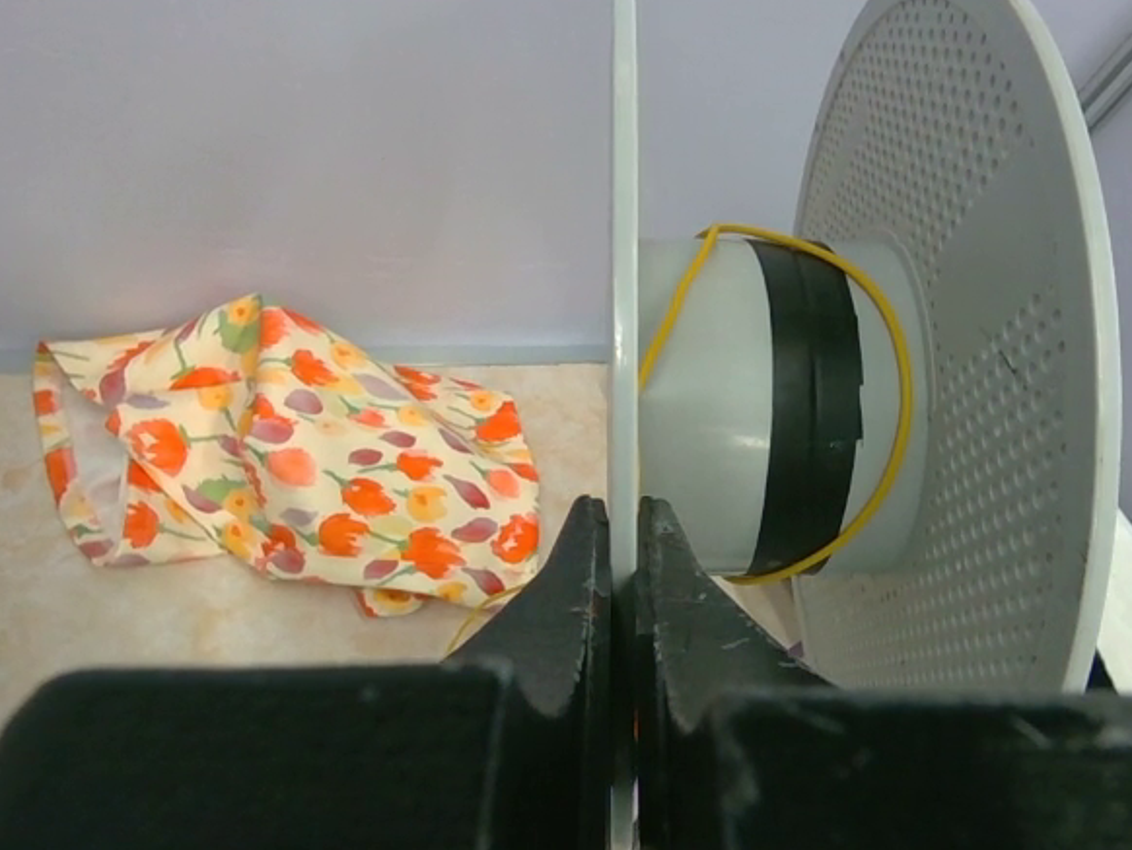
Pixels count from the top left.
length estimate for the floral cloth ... 37 cm
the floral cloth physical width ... 18 cm
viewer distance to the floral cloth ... 57 cm
